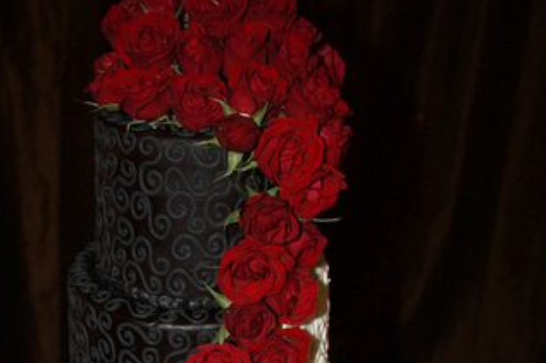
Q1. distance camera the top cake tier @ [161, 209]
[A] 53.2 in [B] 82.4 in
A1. [A] 53.2 in

